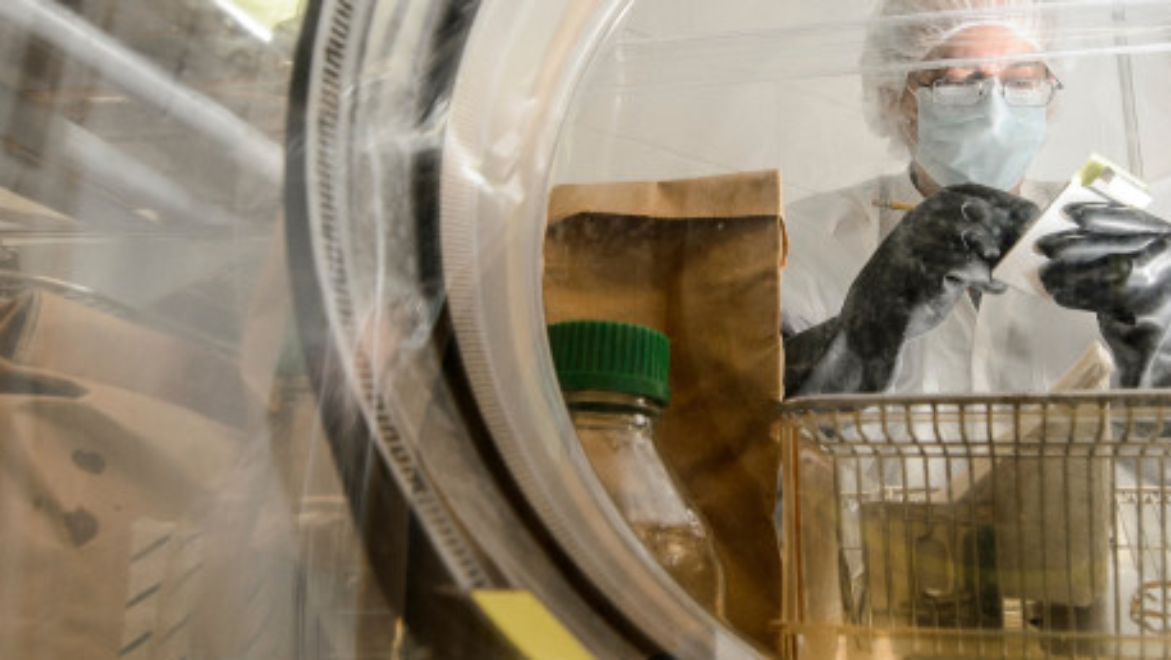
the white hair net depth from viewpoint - 1.52 metres
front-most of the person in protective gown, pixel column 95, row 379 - pixel column 95, row 379
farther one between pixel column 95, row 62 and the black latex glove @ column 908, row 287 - the black latex glove @ column 908, row 287
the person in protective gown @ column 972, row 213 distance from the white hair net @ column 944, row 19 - 0.26 metres
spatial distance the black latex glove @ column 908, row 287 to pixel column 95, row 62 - 0.73 metres
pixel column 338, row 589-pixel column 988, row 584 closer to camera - pixel column 338, row 589
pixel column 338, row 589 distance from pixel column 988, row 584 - 0.51 metres
